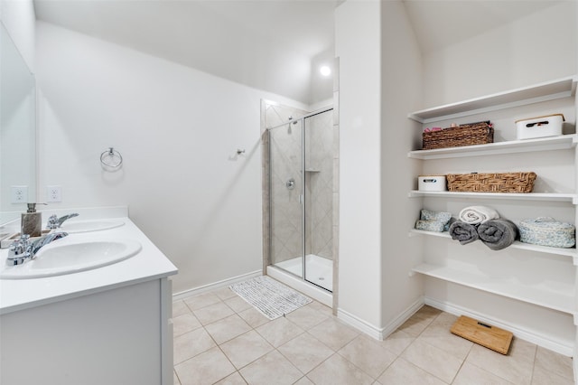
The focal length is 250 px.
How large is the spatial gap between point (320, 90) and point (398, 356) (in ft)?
9.29

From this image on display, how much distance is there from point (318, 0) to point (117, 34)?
5.42 feet

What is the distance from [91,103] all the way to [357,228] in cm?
224

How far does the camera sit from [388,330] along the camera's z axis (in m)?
1.85

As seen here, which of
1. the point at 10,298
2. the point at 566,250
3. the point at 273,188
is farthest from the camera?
the point at 273,188

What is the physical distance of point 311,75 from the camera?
10.5 feet

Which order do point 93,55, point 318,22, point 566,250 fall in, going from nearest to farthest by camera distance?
point 566,250 < point 93,55 < point 318,22

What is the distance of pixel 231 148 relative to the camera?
2676mm

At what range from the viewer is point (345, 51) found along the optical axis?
6.47 ft

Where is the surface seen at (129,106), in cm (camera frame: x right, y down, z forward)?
(-132, -71, 208)

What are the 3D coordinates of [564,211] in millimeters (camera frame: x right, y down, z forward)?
(1770, 125, 1614)

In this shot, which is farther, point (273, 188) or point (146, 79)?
point (273, 188)

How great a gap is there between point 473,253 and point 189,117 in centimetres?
273

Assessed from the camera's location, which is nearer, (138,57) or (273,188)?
(138,57)

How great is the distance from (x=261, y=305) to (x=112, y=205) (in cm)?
152

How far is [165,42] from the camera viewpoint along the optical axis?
218 centimetres

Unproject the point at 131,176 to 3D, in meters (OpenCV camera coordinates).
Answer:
(-1.32, -0.13, 2.11)

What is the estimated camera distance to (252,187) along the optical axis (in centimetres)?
286

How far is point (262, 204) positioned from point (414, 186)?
5.29ft

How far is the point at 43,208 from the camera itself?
1768 millimetres

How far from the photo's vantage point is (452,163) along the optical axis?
6.86ft

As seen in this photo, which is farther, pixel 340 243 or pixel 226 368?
pixel 340 243

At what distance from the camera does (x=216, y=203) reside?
2596 millimetres
